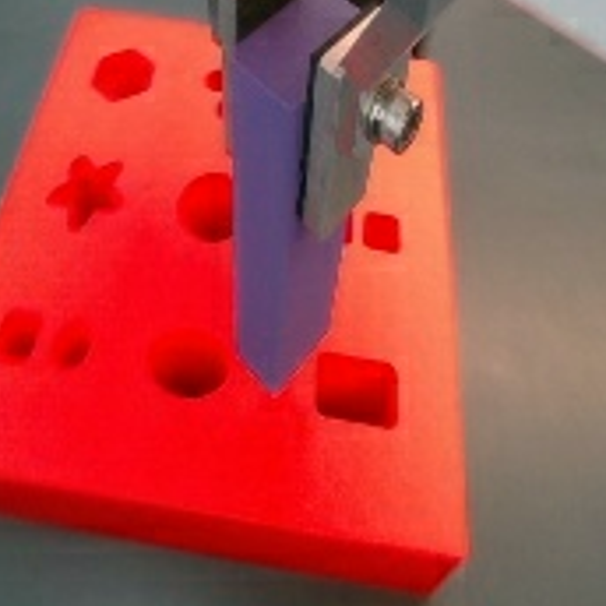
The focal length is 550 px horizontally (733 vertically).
**The surface at (x=466, y=399) is how far from the camera in centimetres? No need to be exact. Number only.**
31

**Ranking the surface at (x=153, y=114) and the surface at (x=301, y=220) by distance from the camera, which comes out farther?**
surface at (x=153, y=114)

**Find the difference in distance from the camera, the surface at (x=495, y=184) versus the surface at (x=209, y=378). (in centimetres) No need to be exact. Number only.**
11

**Estimate, in the real 3D scene, the distance from the surface at (x=153, y=114) to the surface at (x=68, y=199). (in centimetres) No need to be exact. Number only.**
6

**Give the depth of the surface at (x=68, y=199) relative to the camera. (in centimetres) No need to be exact. Number only.**
28

**How far does the camera sit from the surface at (x=170, y=583) in centimetres? No need to be exact. Number only.**
25

